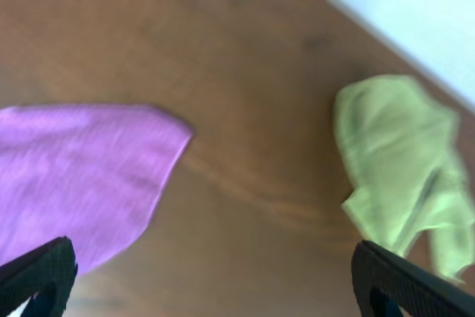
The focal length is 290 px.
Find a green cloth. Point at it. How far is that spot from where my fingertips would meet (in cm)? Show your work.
Where the fingertips would meet: at (209, 262), depth ≈ 9.5 cm
Green cloth: at (395, 128), depth ≈ 40.6 cm
Ahead = object depth − fingertip depth = 40.6 − 9.5 = 31.1 cm
Right of the fingertips ≈ 26.6 cm
Down from the fingertips ≈ -7.7 cm
Total distance = √(ahead² + right² + down²) = √(31.1² + 26.6² + (-7.7)²) = 41.6 cm
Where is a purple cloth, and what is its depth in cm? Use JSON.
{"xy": [49, 172], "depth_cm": 33.1}
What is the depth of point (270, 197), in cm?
40.3
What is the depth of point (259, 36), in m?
0.412
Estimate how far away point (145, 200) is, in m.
0.359
